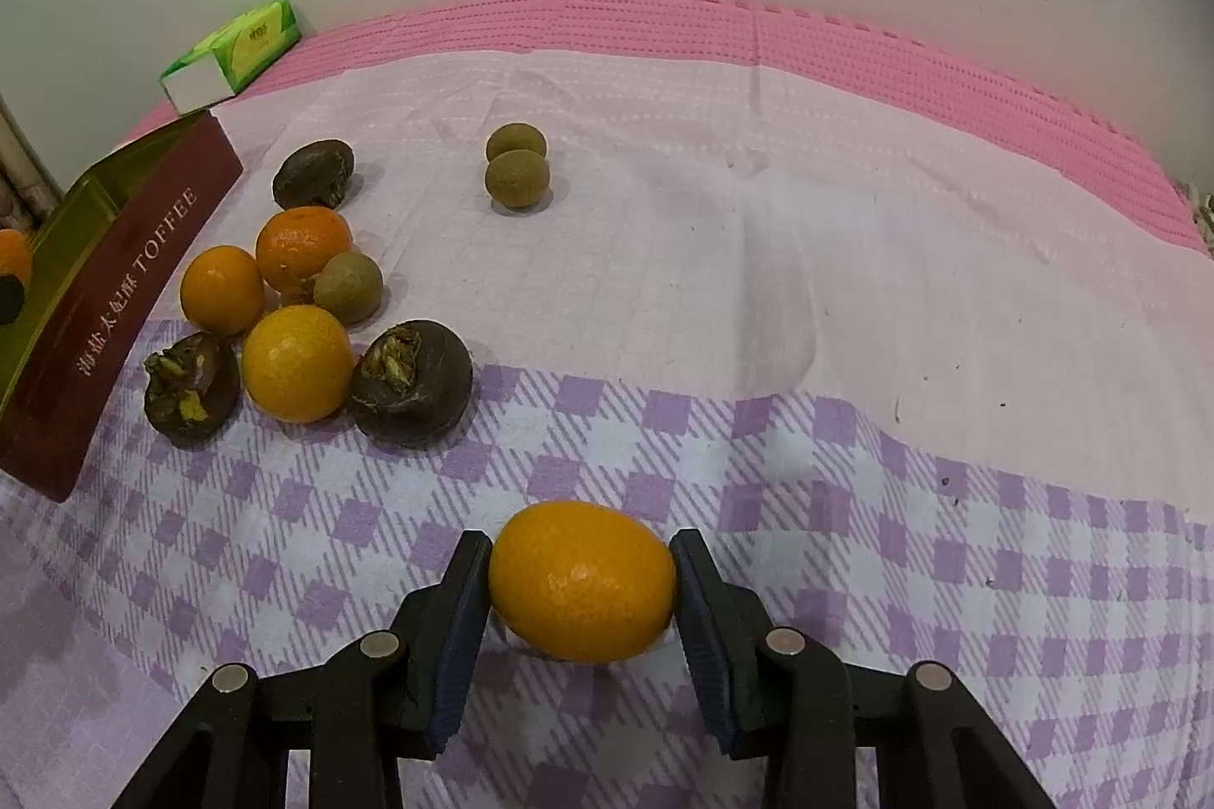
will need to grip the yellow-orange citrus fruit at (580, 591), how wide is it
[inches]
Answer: around 1.5 in
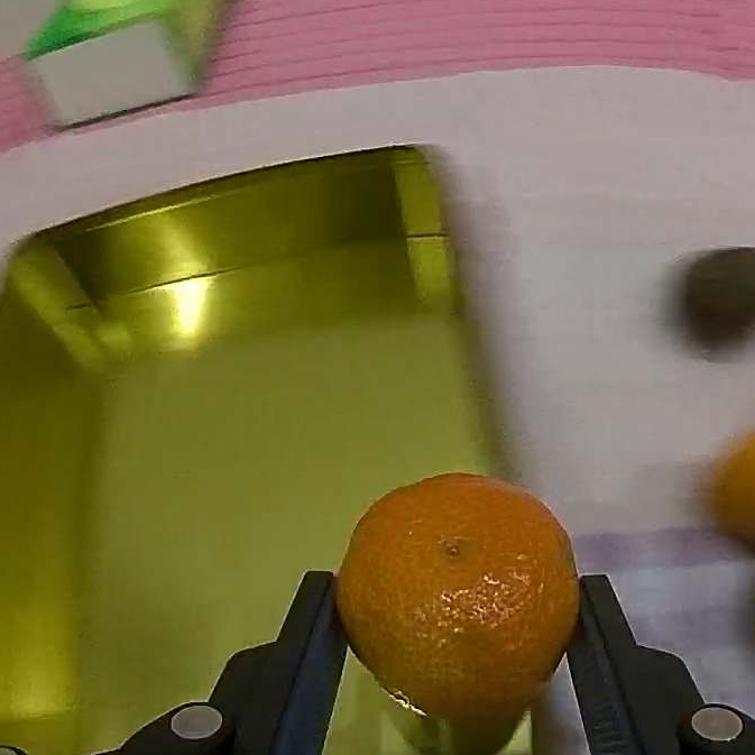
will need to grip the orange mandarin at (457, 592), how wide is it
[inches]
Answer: around 1.6 in
